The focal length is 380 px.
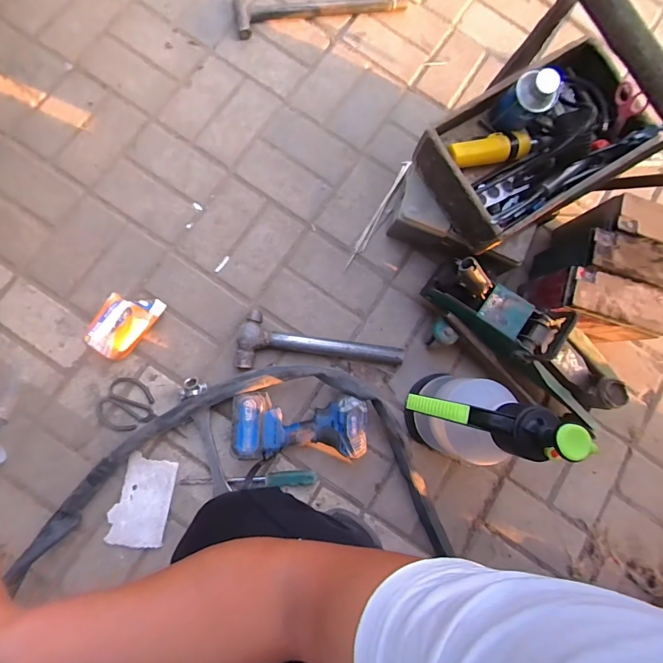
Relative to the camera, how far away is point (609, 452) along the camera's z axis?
0.781 metres

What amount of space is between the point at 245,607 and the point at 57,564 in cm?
57.5

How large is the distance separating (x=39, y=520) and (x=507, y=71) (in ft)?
3.552

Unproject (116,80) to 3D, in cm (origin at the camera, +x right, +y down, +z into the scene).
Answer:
(-44.6, -52.1, 76.5)

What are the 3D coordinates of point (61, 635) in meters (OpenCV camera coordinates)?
(-0.202, 0.226, 0.286)

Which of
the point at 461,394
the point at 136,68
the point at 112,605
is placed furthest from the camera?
the point at 136,68

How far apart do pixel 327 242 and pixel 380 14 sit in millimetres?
541

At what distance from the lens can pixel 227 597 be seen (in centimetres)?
30.5

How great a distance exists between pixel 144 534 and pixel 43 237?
0.583 meters

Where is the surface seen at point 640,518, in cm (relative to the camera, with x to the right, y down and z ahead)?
(60.8, 36.8, 78.7)

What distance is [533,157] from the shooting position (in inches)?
25.02

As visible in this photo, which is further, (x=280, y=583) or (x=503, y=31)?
(x=503, y=31)

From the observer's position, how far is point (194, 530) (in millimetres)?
400

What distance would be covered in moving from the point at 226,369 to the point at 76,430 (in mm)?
289

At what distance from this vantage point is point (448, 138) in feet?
2.128

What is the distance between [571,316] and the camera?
64.4 centimetres

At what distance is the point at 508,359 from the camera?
700 mm

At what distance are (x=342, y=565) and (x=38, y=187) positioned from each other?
858 mm

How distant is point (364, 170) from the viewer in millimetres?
810

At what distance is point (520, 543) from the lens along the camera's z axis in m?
0.748

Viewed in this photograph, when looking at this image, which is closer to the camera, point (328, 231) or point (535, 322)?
point (535, 322)

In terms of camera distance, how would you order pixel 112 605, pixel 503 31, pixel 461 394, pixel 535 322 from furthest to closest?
1. pixel 503 31
2. pixel 535 322
3. pixel 461 394
4. pixel 112 605

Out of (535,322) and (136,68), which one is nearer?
(535,322)
